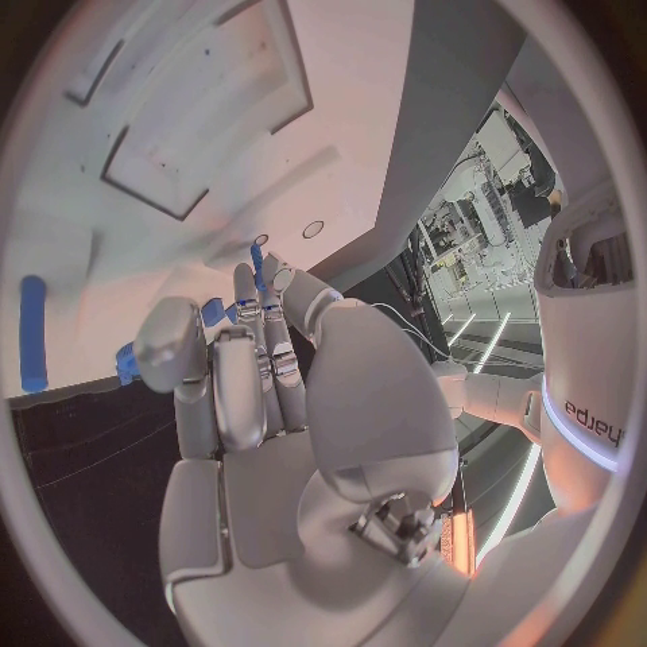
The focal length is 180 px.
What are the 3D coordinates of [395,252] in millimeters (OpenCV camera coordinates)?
(248, -176, 519)

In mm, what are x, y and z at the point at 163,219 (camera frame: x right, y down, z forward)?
(-80, -44, 69)

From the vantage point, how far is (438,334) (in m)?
1.232

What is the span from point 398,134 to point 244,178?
0.115 m

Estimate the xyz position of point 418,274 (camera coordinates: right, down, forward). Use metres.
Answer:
(0.383, -0.146, 0.606)

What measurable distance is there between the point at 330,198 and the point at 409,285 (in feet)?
2.140

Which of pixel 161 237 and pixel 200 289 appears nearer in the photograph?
pixel 161 237

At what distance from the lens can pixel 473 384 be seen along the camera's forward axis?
1.069 ft

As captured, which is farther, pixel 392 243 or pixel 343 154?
pixel 392 243

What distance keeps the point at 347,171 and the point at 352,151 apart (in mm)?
17

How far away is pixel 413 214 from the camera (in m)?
0.285

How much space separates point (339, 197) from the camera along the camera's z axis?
0.465ft

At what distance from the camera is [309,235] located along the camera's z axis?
168mm

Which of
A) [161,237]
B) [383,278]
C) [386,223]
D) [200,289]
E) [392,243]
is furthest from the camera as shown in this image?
[383,278]

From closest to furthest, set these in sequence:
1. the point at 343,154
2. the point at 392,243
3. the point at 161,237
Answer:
the point at 161,237, the point at 343,154, the point at 392,243

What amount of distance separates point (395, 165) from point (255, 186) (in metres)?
0.130

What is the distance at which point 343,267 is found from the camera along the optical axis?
1.175ft

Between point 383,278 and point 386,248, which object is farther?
point 383,278

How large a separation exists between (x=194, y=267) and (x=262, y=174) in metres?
0.076

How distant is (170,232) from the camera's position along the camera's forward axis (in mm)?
78

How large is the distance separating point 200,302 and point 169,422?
762mm

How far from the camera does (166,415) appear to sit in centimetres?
57.7

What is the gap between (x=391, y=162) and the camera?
0.421 feet
